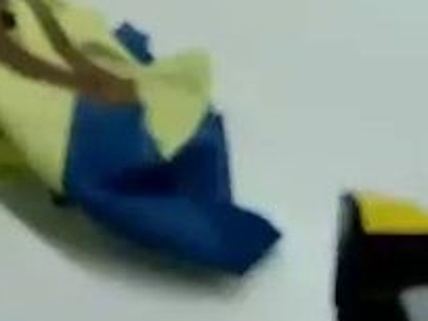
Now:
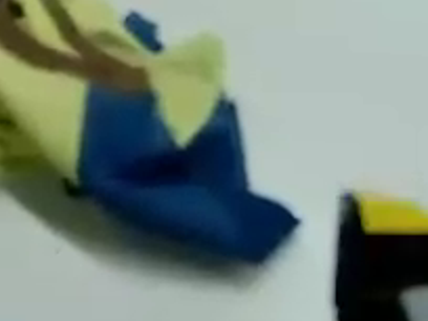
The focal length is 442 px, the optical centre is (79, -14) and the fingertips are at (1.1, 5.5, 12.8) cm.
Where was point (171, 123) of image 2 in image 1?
[158, 135]
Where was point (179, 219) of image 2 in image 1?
[163, 230]
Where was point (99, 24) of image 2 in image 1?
[90, 35]
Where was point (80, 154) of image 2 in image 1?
[66, 165]
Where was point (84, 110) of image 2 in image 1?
[72, 121]
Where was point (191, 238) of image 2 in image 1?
[174, 249]
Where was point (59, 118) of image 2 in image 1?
[47, 129]
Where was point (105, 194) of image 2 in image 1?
[93, 203]
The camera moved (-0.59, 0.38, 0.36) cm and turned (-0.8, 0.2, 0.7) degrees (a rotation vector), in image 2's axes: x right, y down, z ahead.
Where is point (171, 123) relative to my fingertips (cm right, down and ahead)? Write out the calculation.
Same point in image 1: (158, 135)
Lens distortion: noticeable, but triangulation still works here
Corrected for the turn = (158, 135) rotated by (0.8, -0.2, -0.7) degrees = (158, 127)
Parallax in x = 158 - 171 = -13 px
Pixels from centre = 158 - 79 = 79 px
Depth = (focal length × move right - pixels from centre × move ahead) / parallax = (442 × (-0.59) - 79 × 0.36) / (-13) = (-260.78 - 28.44) / (-13) = -289.22 / (-13) = 22.2 cm
Right of the camera ≈ 4.9 cm
Down from the camera ≈ 7.2 cm
Offset = (right, down, depth) - fingertips = (4.9, 7.2, 22.2) - (1.1, 5.5, 12.8) = (3.8, 1.7, 9.4) cm
Between the fingers? no
